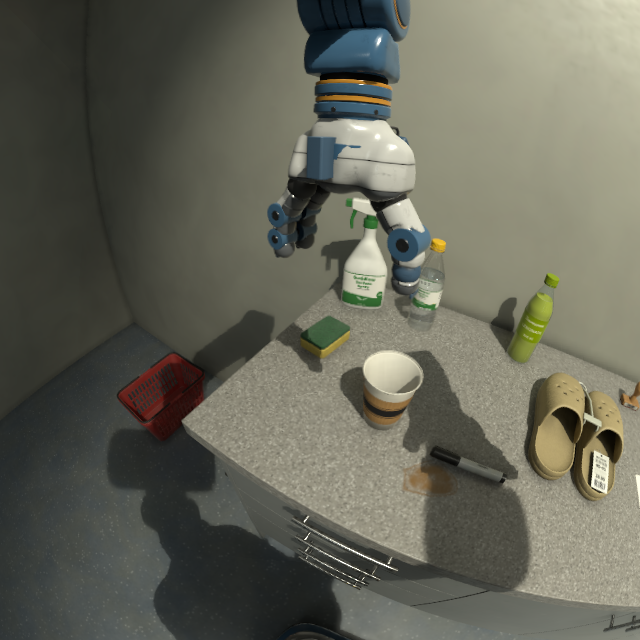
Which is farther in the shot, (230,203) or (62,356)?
(62,356)

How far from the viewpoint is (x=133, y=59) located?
85.3cm

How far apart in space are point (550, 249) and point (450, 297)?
0.973ft

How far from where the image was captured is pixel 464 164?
0.579 meters

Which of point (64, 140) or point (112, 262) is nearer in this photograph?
point (64, 140)

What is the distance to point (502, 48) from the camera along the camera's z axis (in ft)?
1.255

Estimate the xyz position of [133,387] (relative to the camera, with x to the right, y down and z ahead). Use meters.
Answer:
(-0.974, 0.352, 1.380)

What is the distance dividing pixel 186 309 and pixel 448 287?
51.85 inches

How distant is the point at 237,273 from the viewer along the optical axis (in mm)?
1171

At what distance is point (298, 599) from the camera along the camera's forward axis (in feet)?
2.694

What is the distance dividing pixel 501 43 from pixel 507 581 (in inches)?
37.41

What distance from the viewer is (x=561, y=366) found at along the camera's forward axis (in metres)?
0.597

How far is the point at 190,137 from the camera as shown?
93.8 cm

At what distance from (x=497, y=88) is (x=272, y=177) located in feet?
2.199

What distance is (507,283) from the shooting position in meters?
0.660

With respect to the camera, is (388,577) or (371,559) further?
(388,577)

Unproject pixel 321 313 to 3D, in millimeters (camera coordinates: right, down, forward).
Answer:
(4, -16, 745)

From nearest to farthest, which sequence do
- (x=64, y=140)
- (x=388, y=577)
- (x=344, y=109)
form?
(x=344, y=109), (x=388, y=577), (x=64, y=140)

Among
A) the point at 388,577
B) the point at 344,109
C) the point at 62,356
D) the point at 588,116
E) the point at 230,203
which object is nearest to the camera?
the point at 344,109

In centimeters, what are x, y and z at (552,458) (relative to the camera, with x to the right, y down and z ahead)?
(39.9, 23.8, 38.5)

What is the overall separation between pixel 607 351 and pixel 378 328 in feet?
2.121

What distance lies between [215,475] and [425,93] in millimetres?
1598

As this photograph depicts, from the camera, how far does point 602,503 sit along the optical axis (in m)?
0.307
